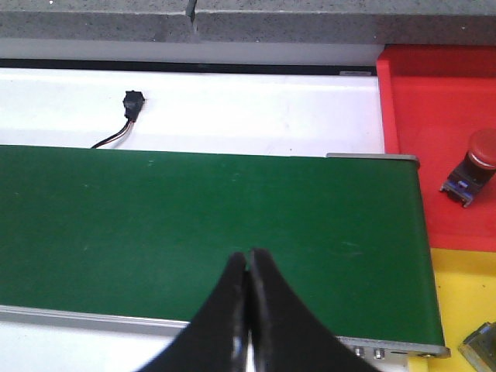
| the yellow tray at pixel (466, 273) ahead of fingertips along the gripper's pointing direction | 7.5 inches. |
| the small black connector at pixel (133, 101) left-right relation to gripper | Left. |
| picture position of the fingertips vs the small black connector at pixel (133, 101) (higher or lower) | Lower. |
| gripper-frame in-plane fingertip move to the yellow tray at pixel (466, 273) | 7.5 inches right / 5.0 inches down. |
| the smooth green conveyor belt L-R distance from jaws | 4.5 inches left. |
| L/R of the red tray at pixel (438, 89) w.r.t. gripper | Right. |
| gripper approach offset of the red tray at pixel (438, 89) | 14.4 inches. |
